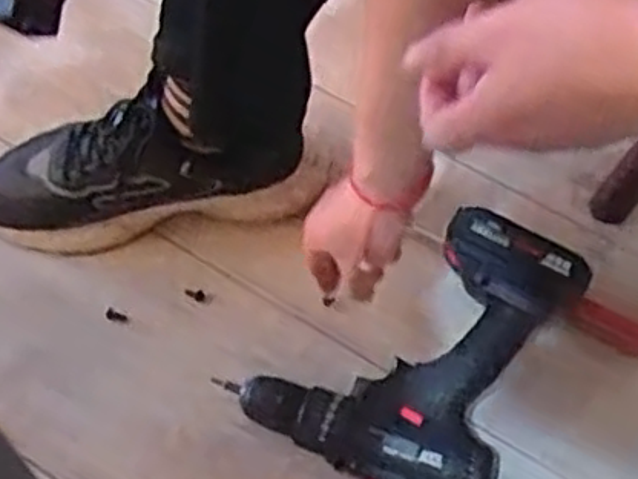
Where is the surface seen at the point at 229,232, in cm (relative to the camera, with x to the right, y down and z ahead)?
(-7.4, -0.6, 78.1)

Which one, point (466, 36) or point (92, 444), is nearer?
point (466, 36)

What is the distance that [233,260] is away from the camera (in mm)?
773

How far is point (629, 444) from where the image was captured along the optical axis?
0.700 metres

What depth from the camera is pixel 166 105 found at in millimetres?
693

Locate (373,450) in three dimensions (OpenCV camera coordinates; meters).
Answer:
(0.037, 0.144, 0.652)

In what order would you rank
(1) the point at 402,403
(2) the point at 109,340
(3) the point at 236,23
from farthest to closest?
(2) the point at 109,340, (1) the point at 402,403, (3) the point at 236,23

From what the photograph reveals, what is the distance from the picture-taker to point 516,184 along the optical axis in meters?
0.796

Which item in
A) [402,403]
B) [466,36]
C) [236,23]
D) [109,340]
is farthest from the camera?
[109,340]

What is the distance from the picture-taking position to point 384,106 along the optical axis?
0.528 meters

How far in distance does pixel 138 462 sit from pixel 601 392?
0.347 metres

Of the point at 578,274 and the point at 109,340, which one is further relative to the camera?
the point at 109,340

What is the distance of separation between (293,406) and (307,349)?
0.274 ft

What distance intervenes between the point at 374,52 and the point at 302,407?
0.276 m

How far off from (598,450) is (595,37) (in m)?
0.455

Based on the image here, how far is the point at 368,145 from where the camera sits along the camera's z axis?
539 mm

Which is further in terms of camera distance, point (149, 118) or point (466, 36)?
point (149, 118)

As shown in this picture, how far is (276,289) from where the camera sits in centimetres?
76.4

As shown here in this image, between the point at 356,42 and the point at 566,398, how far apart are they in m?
0.308

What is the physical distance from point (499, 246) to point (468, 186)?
0.393 ft

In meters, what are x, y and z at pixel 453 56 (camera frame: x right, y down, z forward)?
(0.053, -0.073, 0.374)

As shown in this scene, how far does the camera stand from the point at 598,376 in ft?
2.361

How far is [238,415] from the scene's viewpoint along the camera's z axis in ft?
2.354
